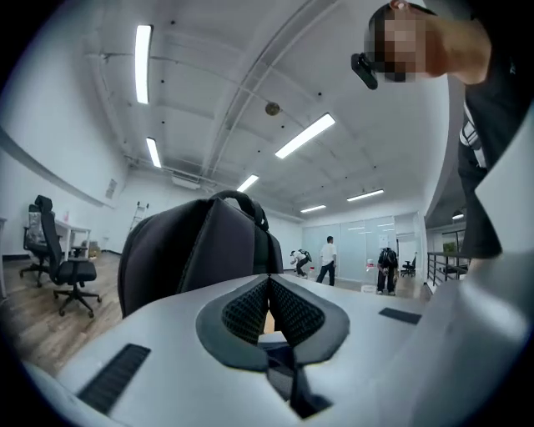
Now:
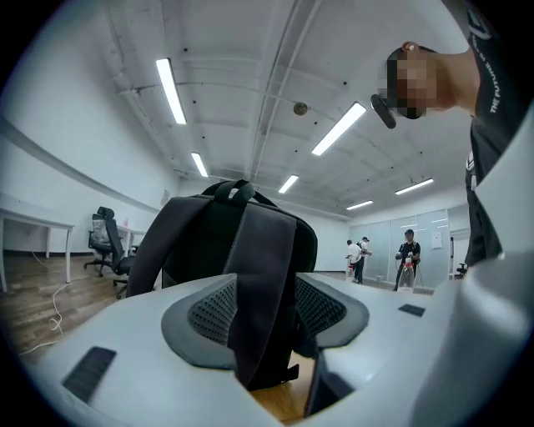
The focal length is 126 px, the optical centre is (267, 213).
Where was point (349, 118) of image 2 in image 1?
[317, 127]
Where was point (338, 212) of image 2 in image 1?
[293, 214]
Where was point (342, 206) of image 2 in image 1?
[297, 209]
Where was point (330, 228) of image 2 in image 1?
[285, 229]
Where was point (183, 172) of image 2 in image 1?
[134, 159]
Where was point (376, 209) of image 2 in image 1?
[328, 213]
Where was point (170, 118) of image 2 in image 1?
[132, 96]
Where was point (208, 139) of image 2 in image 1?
[168, 125]
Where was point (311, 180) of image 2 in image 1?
[270, 182]
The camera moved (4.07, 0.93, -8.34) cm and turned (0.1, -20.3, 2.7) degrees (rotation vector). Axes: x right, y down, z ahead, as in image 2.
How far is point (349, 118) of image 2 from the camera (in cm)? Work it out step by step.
Match in image 1: (317, 127)
Lens distortion: too large to triangulate
Depth by eye ≈ 133.7 cm
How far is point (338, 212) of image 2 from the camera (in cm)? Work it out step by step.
Match in image 1: (293, 214)
Lens distortion: too large to triangulate
Depth by eye ≈ 555.1 cm
